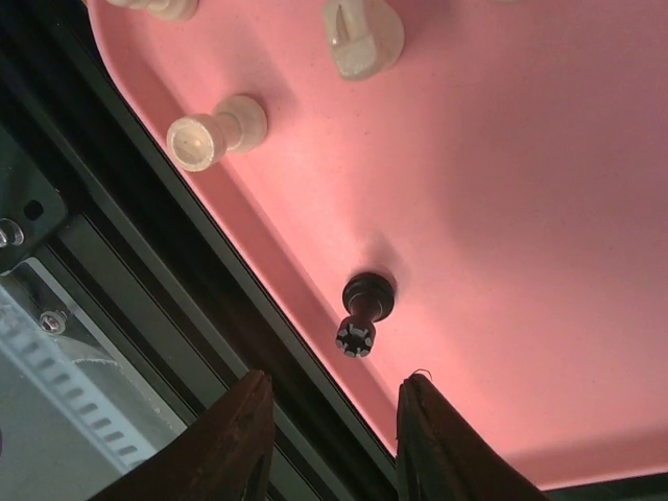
**what is distance of the surface at (607, 355) to the camera
A: 9.0cm B: 6.2cm C: 13.0cm D: 4.3cm**
C: 13.0cm

**The surface at (65, 32) or the surface at (332, 470), farther from camera?
A: the surface at (65, 32) B: the surface at (332, 470)**
B: the surface at (332, 470)

**Compute the depth of the surface at (96, 372) in camera coordinates.
A: 36.5cm B: 20.0cm**
B: 20.0cm

**Need depth of the surface at (168, 55) from the camera.
A: 20.6cm B: 12.1cm**
B: 12.1cm

